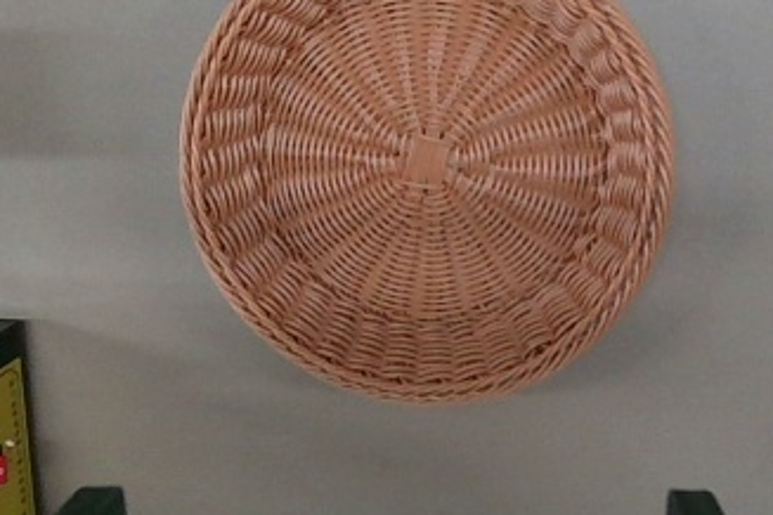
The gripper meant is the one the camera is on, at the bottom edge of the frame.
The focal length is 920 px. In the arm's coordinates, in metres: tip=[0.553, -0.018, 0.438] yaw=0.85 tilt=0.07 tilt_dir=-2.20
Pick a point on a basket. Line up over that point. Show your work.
Basket: pixel (429, 157)
Spot straight below the gripper: (498, 177)
Error right in the image ≈ -0.044 m
Error up in the image ≈ 0.013 m
Image right, in the arm's axes = (cos(yaw), sin(yaw)) = (cos(0.85), sin(0.85)) = (0.660, 0.751)
Image up, in the arm's axes = (-sin(yaw), cos(yaw)) = (-0.751, 0.660)
Move = error right × image right + error up × image up = -0.044 × (0.660, 0.751) + 0.013 × (-0.751, 0.660) = (-0.039, -0.024) m
Goal = tip + move = (0.553, -0.018) + (-0.039, -0.024) = (0.514, -0.042) m
Length of the move = √((-0.039)² + (-0.024)²) = 0.046 m
Lined up before the move (within 0.02 m)? 0.046 ≥ 0.02, so no
